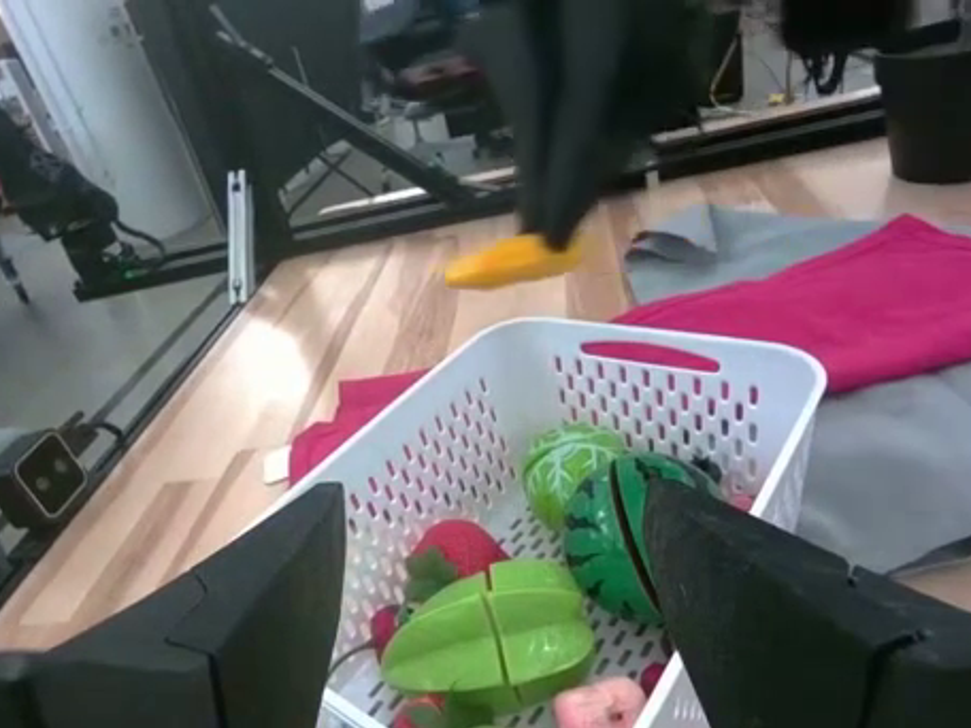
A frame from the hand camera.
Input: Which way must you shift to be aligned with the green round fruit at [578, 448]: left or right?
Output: Right
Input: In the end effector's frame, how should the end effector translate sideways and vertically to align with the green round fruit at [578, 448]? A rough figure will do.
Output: 2 inches to the right / 3 inches down
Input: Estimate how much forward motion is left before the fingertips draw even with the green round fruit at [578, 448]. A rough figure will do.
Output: Approx. 6 inches
